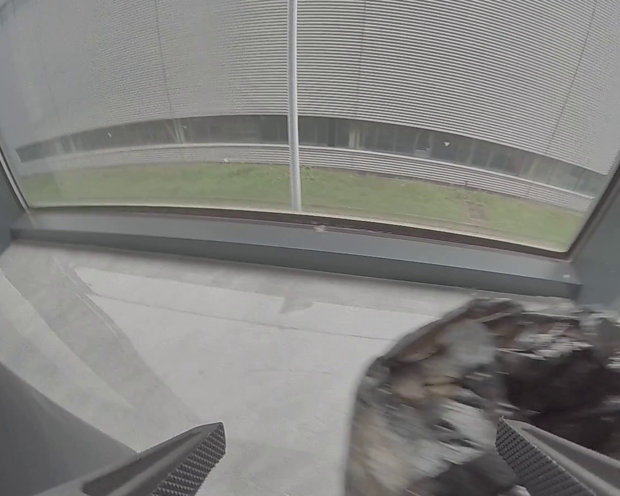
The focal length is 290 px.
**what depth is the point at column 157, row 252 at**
54.0cm.

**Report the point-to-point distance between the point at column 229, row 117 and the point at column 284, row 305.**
31.3cm.

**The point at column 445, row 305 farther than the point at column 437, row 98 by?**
6.6cm.

